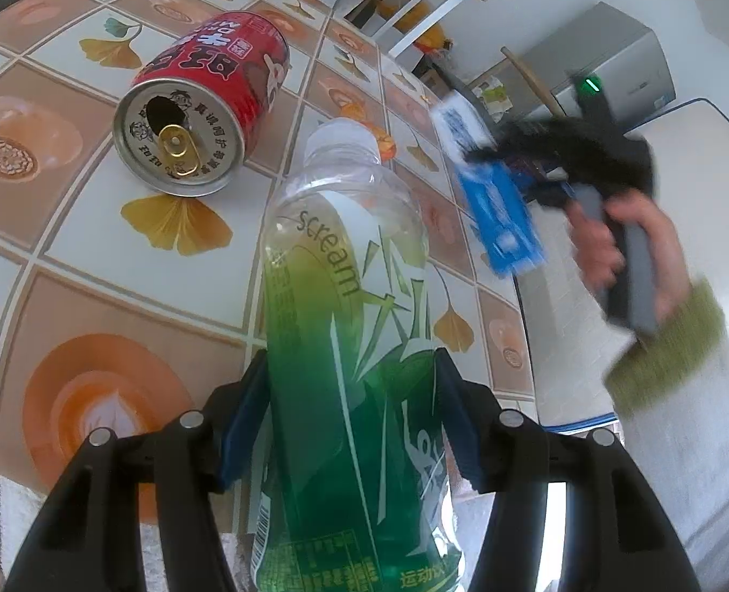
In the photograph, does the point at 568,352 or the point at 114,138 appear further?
the point at 568,352

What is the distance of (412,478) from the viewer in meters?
0.081

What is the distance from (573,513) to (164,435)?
10.3 centimetres

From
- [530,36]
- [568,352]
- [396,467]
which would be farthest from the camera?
[530,36]

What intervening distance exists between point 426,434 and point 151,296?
0.361ft

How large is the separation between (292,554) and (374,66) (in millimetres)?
499

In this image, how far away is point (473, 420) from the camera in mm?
80

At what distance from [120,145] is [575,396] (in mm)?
1677

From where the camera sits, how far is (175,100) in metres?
0.088

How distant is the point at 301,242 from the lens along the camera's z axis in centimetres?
10.3

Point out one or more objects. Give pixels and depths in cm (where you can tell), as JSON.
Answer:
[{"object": "pale fleecy sleeve", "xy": [674, 416]}, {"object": "red drink can", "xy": [206, 104], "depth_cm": 9.1}]

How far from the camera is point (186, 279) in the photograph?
0.122 metres

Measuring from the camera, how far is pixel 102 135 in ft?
0.355

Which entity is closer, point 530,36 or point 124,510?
point 124,510

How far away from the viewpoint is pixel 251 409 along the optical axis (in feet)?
0.292

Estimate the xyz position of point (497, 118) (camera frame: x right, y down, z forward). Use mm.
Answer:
(782, -1016, 1604)

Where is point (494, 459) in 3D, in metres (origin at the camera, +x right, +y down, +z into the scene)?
(0.032, 0.040, 0.069)

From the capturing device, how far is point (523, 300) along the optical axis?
163.7 cm
